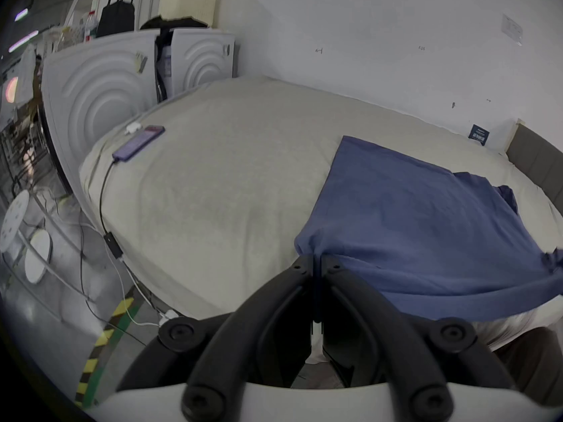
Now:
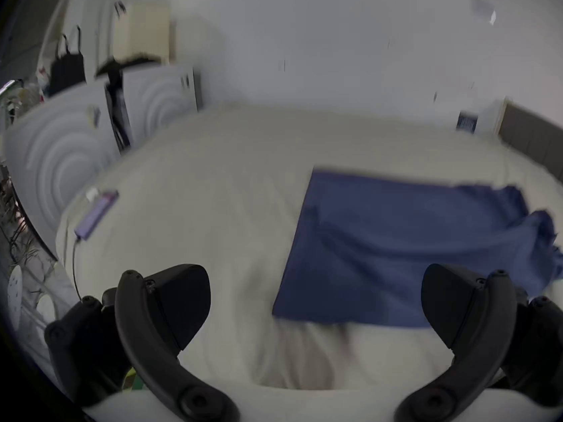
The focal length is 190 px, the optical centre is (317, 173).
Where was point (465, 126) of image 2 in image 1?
[477, 137]
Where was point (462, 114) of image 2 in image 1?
[475, 126]
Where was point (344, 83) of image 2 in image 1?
[373, 77]
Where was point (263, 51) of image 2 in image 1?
[304, 35]
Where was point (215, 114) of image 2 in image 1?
[253, 84]
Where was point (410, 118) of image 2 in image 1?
[428, 121]
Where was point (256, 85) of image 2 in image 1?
[292, 65]
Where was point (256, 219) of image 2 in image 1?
[297, 160]
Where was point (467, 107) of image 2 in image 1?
[480, 122]
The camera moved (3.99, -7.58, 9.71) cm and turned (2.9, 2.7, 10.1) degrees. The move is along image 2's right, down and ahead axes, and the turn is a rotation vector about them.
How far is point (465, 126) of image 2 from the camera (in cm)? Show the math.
Match in image 1: (477, 137)
Lens distortion: too large to triangulate
Depth by eye ≈ 105.6 cm
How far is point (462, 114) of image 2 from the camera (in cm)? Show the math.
Match in image 1: (475, 126)
Lens distortion: too large to triangulate
Depth by eye ≈ 102.3 cm
